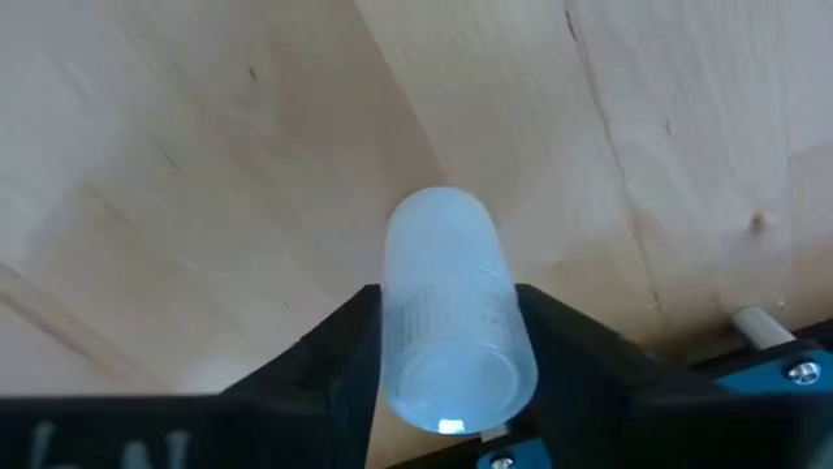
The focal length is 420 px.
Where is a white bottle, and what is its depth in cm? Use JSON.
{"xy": [458, 358], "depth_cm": 8.4}
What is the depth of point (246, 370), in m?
0.167
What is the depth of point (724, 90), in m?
0.115
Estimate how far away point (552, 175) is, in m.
0.127
